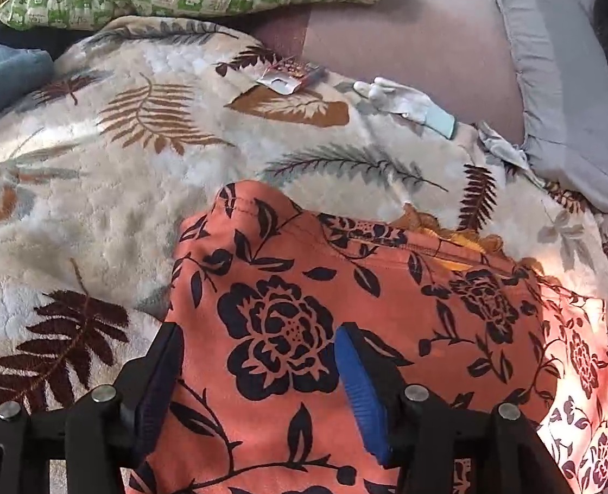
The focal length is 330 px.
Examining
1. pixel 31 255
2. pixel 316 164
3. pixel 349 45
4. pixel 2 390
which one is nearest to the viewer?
pixel 2 390

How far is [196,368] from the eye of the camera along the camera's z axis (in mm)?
161

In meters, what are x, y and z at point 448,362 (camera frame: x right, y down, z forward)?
(0.097, 0.075, 0.196)

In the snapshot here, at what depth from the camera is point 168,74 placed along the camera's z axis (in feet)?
1.261

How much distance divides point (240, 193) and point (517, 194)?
18.26 inches

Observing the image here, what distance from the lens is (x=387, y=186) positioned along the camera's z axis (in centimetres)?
35.1

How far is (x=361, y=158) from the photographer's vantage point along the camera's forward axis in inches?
14.67

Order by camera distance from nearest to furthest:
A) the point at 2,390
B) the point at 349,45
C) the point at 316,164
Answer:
the point at 2,390 → the point at 316,164 → the point at 349,45

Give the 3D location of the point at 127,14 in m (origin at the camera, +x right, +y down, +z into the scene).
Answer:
(-0.272, -0.383, 0.388)

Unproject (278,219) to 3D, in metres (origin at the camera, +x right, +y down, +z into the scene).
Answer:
(-0.017, -0.018, 0.217)

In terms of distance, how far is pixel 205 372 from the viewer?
0.161 meters

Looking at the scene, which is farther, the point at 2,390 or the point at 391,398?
the point at 2,390

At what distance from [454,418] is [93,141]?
1.140 ft

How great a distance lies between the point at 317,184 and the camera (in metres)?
0.322

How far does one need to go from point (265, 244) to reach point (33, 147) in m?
0.267

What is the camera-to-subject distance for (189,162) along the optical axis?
0.287 meters

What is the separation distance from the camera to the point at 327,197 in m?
0.314

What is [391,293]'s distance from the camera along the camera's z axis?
0.740ft

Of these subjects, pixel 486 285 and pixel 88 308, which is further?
pixel 486 285

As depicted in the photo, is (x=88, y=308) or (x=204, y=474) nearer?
(x=204, y=474)

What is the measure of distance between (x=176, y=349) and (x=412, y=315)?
0.164 m

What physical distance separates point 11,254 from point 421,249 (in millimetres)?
324

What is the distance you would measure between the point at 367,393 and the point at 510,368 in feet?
0.639
